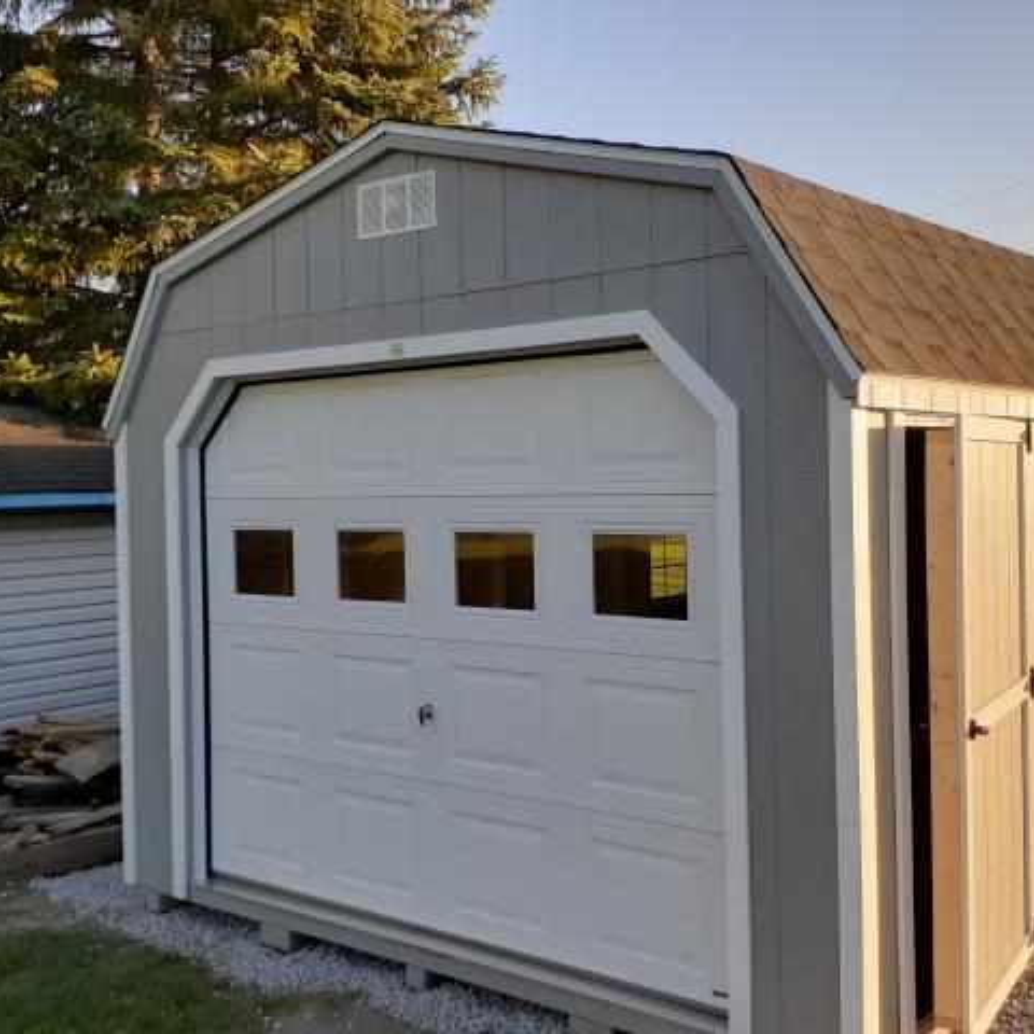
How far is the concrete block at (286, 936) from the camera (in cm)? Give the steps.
Opposite edges: (258, 927), (307, 943)
Actual span ≈ 23.3 cm
Span in pixels = sqrt((307 - 258)^2 + (943 - 927)^2) = 52 px
Focal length ≈ 1210 px
Distance from the camera = focal length * actual span / span in pixels = 1210 * 23.3 / 52 = 542.2 cm
